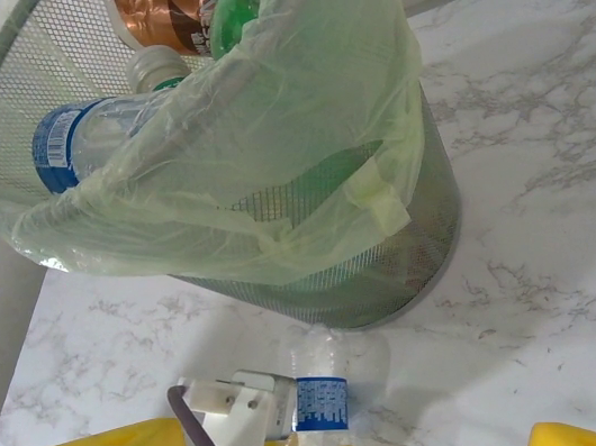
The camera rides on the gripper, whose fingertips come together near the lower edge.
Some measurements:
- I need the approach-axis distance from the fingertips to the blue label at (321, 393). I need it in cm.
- Around 20.2 centimetres to go.
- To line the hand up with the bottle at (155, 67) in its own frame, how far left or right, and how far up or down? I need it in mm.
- The sideways and vertical offset from the gripper's axis to the bottle at (155, 67) is 134 millimetres to the left and 74 millimetres up.
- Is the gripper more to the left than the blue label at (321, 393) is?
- No.
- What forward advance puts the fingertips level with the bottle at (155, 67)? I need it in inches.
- That'd be 9.7 inches.
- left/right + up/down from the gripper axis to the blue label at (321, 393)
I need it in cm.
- It's 2.8 centimetres to the left and 15.5 centimetres down.
